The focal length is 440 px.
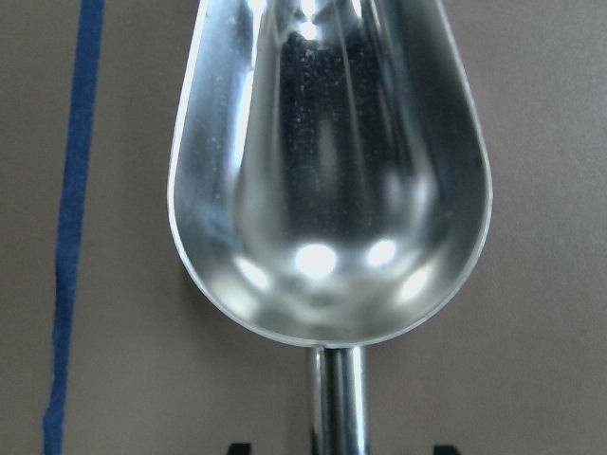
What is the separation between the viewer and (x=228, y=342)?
178mm

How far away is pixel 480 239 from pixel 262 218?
0.08m

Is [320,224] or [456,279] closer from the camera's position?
[456,279]

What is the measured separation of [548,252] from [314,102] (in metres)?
0.11

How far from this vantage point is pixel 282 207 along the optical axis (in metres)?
0.17

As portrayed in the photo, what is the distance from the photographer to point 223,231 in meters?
0.16

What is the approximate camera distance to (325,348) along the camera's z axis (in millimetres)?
153

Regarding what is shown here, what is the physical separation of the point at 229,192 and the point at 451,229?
0.271 ft

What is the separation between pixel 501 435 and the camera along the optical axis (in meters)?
0.18

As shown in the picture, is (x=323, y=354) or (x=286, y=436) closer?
(x=323, y=354)

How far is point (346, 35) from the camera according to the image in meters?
0.17

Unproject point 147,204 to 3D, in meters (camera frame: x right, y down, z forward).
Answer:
(-0.063, -0.009, 0.177)

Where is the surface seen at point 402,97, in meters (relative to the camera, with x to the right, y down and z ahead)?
(0.038, -0.050, 0.170)

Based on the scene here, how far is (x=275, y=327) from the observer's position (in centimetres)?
13.9

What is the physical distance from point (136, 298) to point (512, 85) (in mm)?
173

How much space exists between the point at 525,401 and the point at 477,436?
0.080ft

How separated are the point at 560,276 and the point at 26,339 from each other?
0.22 meters

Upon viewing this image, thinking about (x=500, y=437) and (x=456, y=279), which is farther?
(x=500, y=437)

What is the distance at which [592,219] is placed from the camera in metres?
0.17

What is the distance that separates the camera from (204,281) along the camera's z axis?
0.14 m

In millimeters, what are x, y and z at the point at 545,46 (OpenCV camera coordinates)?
(95, -71, 173)
